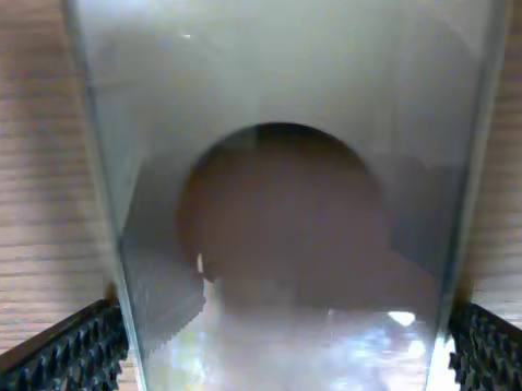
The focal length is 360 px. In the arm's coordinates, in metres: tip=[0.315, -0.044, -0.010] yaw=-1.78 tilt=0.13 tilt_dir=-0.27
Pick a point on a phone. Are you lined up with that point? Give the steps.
Phone: pixel (285, 220)
Where the gripper would land: (294, 322)
Gap right in the image ≈ -0.002 m
Gap up in the image ≈ 0.030 m
Image right, in the arm's axes = (cos(yaw), sin(yaw)) = (cos(-1.78), sin(-1.78)) = (-0.208, -0.978)
Image up, in the arm's axes = (-sin(yaw), cos(yaw)) = (0.978, -0.208)
Move = gap right × image right + gap up × image up = -0.002 × (-0.208, -0.978) + 0.030 × (0.978, -0.208) = (0.030, -0.004) m
Target = tip + move = (0.315, -0.044) + (0.030, -0.004) = (0.345, -0.048) m
Length of the move = √(0.030² + (-0.004)²) = 0.030 m
Lined up (within 0.02 m)? 0.030 ≥ 0.02, so no
